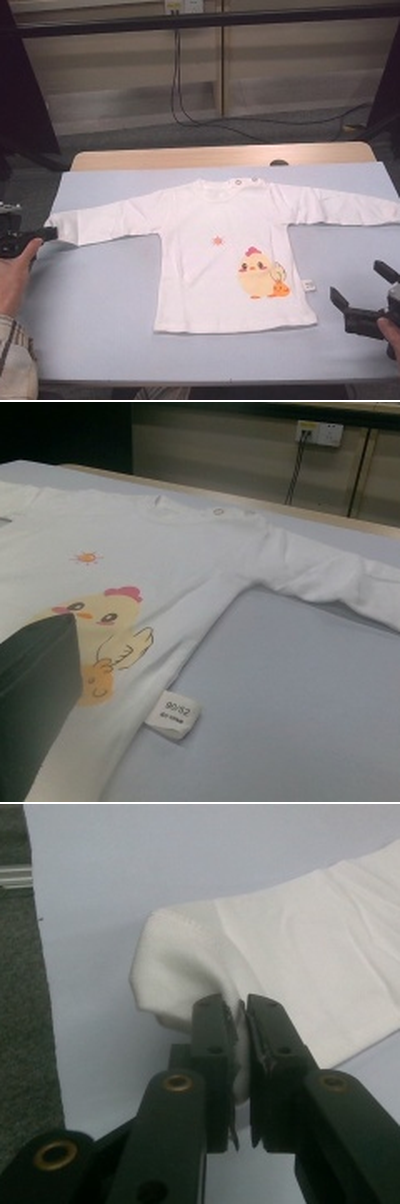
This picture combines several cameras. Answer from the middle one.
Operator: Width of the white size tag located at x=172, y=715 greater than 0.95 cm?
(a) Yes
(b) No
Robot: a
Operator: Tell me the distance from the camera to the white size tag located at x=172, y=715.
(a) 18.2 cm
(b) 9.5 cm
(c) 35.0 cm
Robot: a
